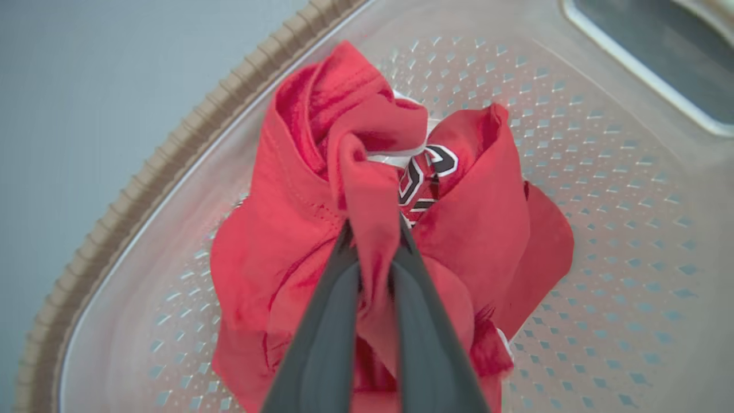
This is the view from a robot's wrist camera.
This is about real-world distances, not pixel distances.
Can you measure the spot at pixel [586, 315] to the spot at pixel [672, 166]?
~10.6 centimeters
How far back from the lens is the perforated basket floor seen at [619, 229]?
~17.7 centimeters
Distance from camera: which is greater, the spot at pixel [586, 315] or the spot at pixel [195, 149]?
the spot at pixel [586, 315]
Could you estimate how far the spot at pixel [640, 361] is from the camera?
~13.7 centimeters
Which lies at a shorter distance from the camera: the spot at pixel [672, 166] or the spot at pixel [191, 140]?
the spot at pixel [191, 140]
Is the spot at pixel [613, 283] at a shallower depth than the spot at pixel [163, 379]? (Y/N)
N
